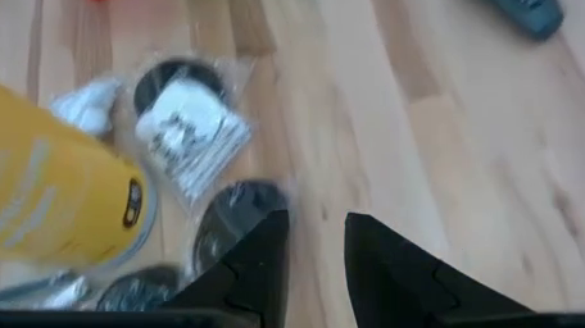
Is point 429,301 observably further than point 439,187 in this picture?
No

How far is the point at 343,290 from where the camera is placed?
307 millimetres

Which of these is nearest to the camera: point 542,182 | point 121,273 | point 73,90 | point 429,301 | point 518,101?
point 429,301

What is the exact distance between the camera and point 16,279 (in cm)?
36.6

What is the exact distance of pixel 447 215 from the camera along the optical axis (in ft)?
1.009

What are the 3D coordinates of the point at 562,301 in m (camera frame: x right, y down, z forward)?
(0.175, 0.089, 0.276)

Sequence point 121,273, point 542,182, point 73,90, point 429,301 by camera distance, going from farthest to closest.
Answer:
point 73,90 → point 121,273 → point 542,182 → point 429,301

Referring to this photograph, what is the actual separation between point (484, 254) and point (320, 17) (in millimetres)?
243

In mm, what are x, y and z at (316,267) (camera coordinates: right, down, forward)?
(18, 78, 317)

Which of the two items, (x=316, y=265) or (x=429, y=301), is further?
(x=316, y=265)

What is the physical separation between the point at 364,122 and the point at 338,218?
82 mm

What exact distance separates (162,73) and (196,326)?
0.385 meters

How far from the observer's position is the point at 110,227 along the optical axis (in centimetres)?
30.4

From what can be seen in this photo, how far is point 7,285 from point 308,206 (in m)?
0.283

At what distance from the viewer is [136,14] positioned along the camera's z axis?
43.5 cm

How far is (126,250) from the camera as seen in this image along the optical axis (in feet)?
1.095

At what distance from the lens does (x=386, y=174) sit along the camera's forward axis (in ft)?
1.070

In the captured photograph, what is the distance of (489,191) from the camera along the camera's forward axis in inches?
12.05

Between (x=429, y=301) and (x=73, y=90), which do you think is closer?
(x=429, y=301)

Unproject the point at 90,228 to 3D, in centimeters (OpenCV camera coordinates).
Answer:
(-14.0, 4.5, 28.5)

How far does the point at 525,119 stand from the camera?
1.036 ft

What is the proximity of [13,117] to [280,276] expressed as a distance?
212mm

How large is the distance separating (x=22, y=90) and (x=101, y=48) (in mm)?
101
